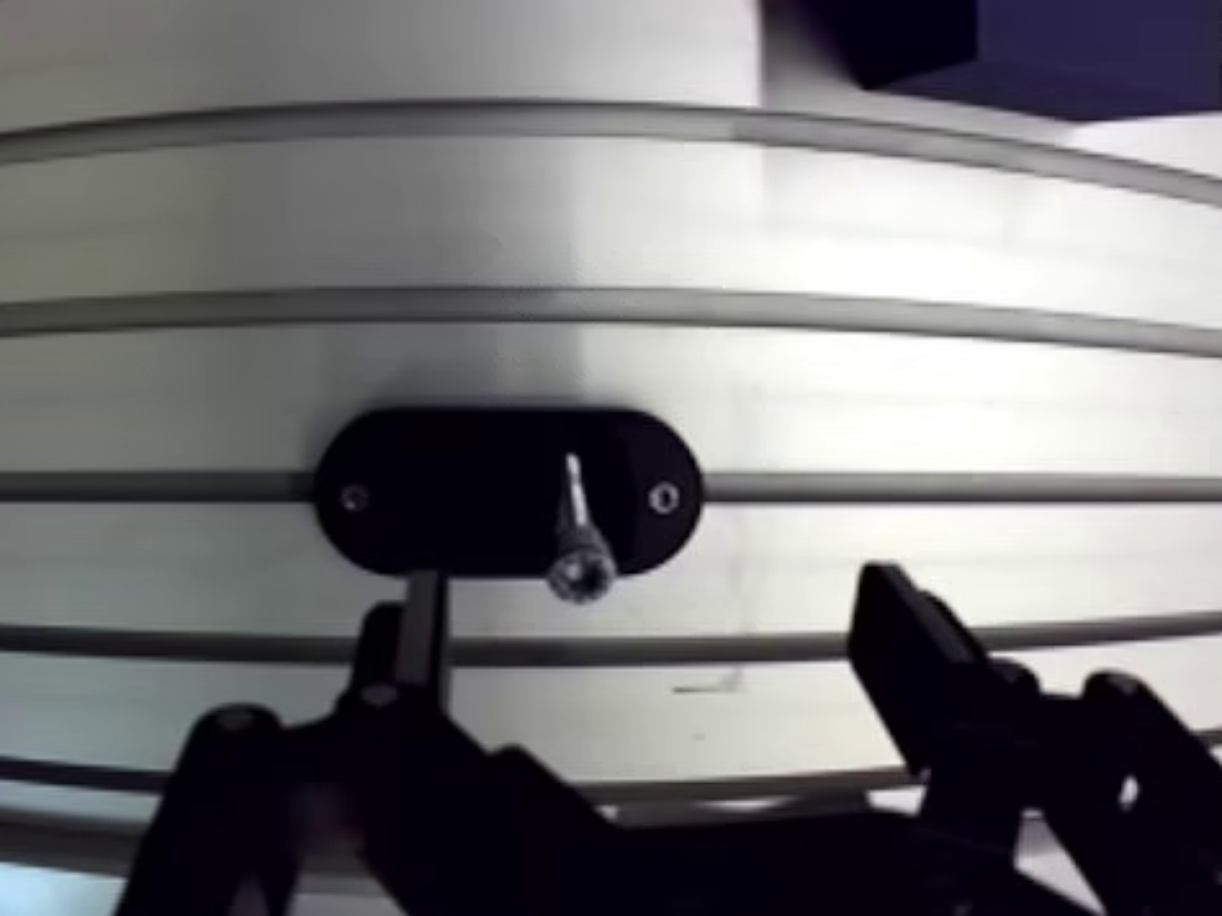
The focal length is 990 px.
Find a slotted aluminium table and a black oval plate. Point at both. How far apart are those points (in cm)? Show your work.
Slotted aluminium table: pixel (42, 361), depth ≈ 26.2 cm
Black oval plate: pixel (492, 490), depth ≈ 25.7 cm
Difference across the image ≈ 13.4 cm
Depth difference = 26.2 − 25.7 = 0.5 cm
Straight-line distance = √(difference across the image² + depth difference²) = √(13.4² + 0.5²) = 13.4 cm
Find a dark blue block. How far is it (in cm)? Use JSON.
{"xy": [1020, 50], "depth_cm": 17.1}
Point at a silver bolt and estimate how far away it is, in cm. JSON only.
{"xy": [574, 533], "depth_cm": 22.6}
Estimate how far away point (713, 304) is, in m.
0.262
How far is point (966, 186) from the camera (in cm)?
24.6
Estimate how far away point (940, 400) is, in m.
0.263
